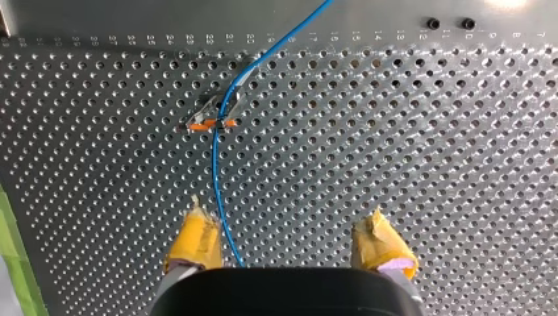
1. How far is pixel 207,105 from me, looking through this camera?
40.1 centimeters from the camera.
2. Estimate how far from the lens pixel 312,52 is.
38.0 centimeters, roughly.
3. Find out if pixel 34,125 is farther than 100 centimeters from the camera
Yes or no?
No
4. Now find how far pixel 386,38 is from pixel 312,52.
Close to 6.9 centimeters.
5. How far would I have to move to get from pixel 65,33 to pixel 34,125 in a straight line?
approx 12.1 centimeters
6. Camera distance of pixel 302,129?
Depth: 42.0 centimeters.
